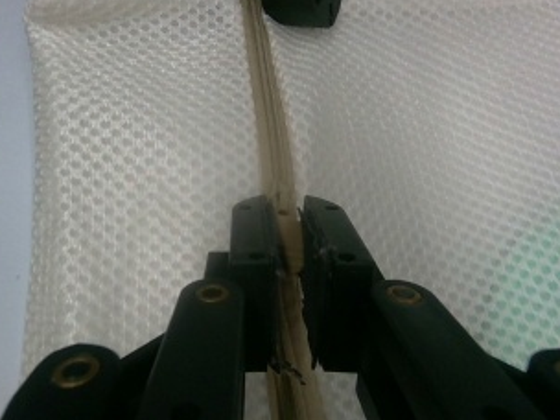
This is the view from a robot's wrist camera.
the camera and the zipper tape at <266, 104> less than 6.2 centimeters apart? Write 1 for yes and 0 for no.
0
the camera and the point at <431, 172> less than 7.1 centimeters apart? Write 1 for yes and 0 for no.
0
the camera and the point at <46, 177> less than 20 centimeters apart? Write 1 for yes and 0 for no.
1
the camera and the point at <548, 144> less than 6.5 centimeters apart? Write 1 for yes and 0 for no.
0
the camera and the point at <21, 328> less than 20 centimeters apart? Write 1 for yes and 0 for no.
1
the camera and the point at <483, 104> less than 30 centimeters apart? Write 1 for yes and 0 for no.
1
